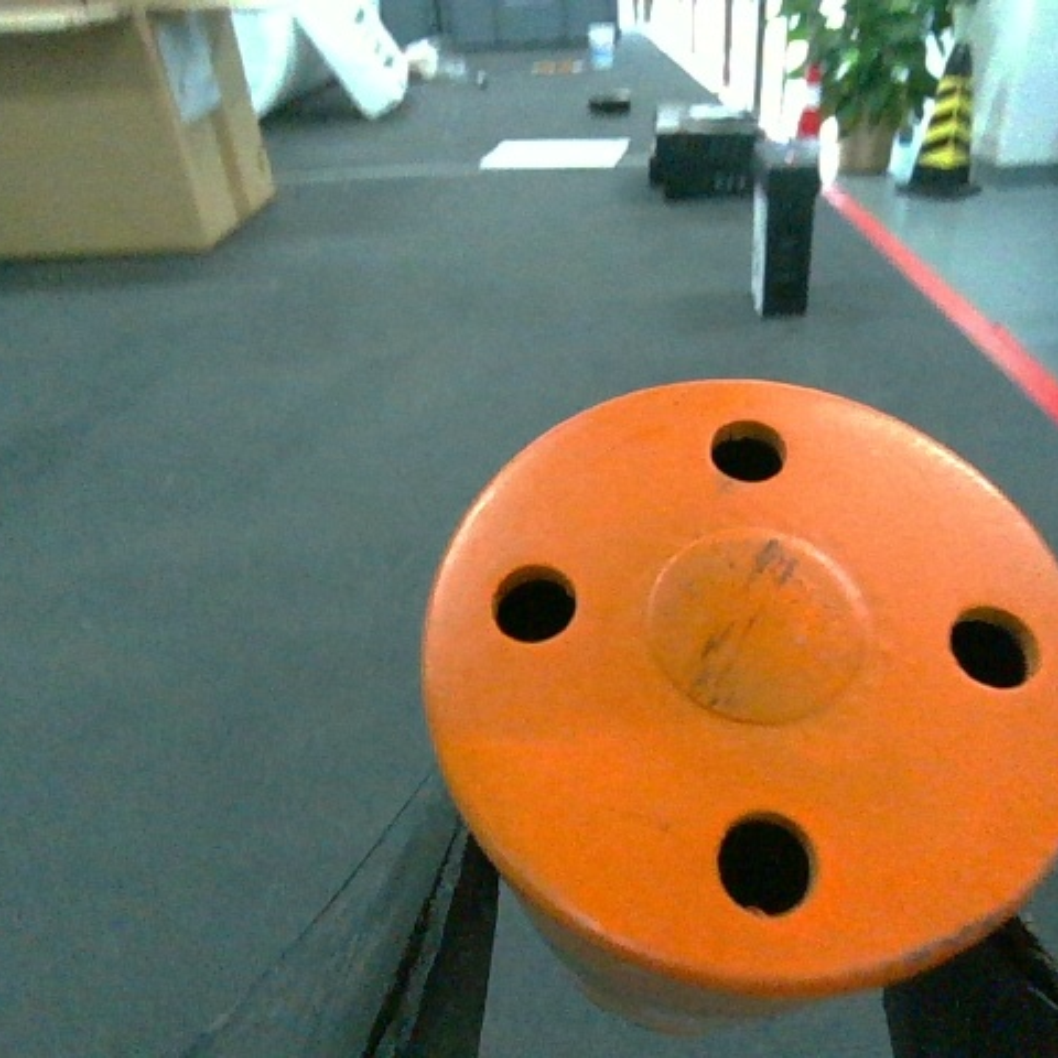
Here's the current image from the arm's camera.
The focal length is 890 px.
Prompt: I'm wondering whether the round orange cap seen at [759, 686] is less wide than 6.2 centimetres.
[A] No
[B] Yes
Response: B

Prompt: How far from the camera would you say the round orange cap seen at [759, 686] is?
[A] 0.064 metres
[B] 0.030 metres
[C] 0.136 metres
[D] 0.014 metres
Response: A

